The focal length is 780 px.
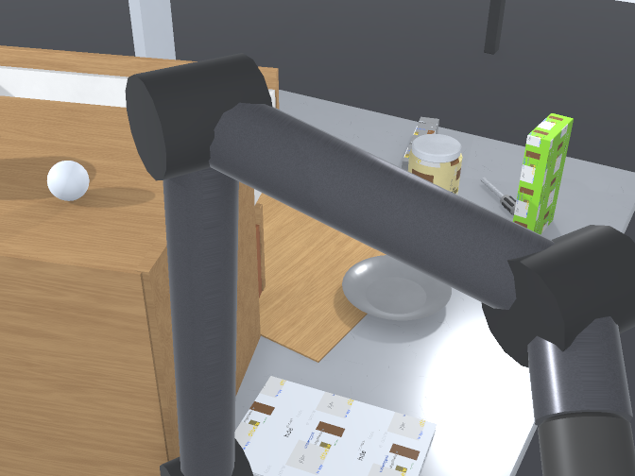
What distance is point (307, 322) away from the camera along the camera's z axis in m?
1.074

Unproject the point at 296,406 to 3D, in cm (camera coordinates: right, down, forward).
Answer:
(-2.6, 20.2, 93.1)

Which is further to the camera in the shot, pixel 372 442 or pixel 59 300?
pixel 372 442

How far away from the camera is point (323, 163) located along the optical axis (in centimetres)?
43.2

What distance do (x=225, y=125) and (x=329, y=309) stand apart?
0.682 m

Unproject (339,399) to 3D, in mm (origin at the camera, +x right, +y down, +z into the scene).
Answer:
(27, 196, 941)

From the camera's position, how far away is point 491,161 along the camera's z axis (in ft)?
4.868

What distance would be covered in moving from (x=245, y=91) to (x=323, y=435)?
0.546m

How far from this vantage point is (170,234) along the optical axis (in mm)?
507

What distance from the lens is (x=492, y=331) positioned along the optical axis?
0.446m

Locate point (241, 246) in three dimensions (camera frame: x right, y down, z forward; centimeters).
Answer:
(-8.8, 0.9, 89.6)

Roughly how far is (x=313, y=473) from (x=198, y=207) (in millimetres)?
464

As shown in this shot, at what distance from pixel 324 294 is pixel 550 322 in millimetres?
735

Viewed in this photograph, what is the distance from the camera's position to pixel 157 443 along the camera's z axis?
73.5 centimetres

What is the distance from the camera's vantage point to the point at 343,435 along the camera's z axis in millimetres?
893

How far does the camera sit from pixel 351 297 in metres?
1.095

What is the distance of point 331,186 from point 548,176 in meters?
0.836

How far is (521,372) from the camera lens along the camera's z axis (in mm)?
998

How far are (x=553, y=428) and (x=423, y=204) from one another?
5.25 inches
